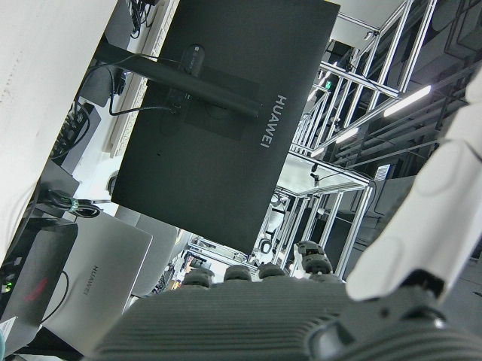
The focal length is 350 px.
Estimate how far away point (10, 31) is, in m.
0.342
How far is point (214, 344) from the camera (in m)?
0.078
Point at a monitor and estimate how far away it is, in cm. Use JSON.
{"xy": [201, 167], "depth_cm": 70.0}
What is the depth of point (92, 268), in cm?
81.9
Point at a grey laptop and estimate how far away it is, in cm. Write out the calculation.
Position in the image: (109, 250)
Opposite edges: (71, 345), (118, 220)
Size in the image = sqrt((118 - 71)^2 + (345 - 220)^2) = 134 px
True size: about 31.6 cm
Distance from the camera = focal length * true size / size in the image = 350 * 31.6 / 134 = 82.5 cm
